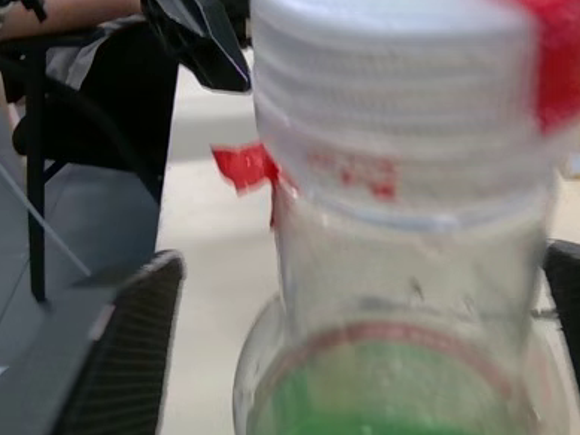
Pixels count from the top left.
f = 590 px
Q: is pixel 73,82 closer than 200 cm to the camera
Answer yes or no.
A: Yes.
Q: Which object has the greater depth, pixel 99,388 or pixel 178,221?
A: Pixel 178,221 is further.
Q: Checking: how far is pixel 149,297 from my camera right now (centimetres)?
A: Estimated at 8.6 cm.
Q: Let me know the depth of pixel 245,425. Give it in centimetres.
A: The camera is 10.9 cm from pixel 245,425.
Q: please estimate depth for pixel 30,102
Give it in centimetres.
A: Roughly 99.9 cm from the viewpoint.
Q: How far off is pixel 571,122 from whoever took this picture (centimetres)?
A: It's about 7.1 cm away.
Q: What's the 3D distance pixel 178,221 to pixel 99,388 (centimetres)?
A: ~28.3 cm
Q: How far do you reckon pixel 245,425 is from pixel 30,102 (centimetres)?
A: That's roughly 101.7 cm.
